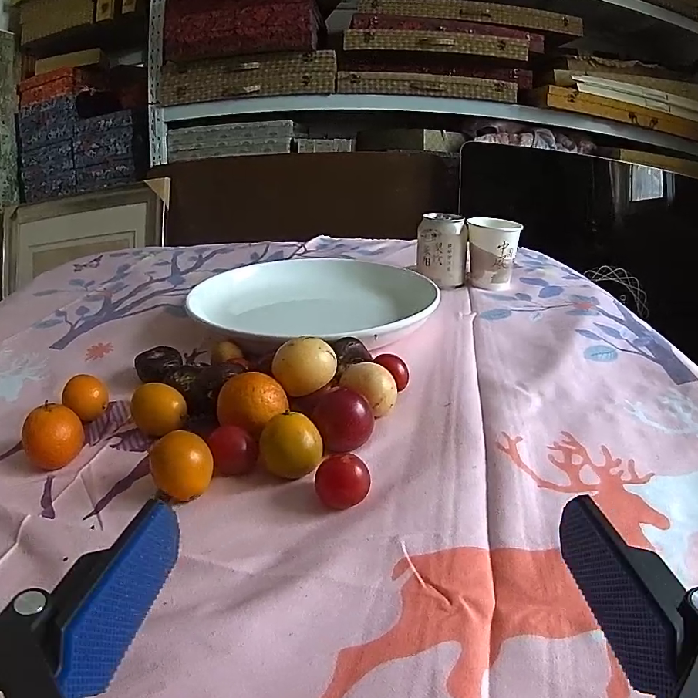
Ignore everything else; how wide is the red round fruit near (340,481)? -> around 1.2 inches
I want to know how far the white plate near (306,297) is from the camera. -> around 21.3 inches
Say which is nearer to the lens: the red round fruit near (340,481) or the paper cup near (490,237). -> the red round fruit
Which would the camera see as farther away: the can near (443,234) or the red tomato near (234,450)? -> the can
